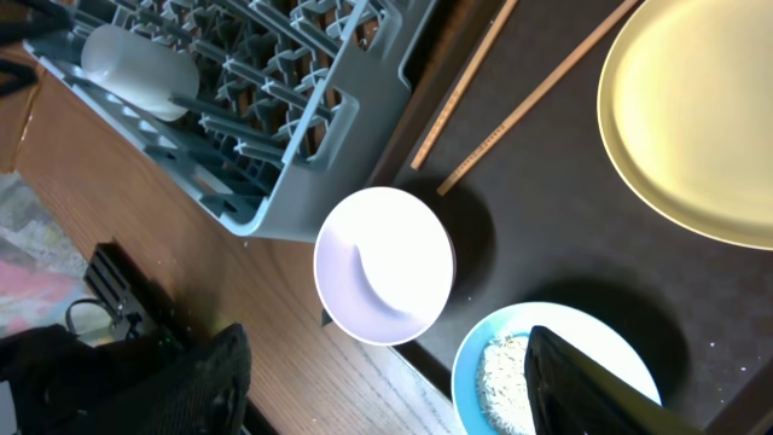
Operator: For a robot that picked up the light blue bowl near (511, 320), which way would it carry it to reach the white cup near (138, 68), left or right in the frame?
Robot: Left.
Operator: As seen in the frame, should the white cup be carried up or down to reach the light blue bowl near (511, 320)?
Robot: Down.
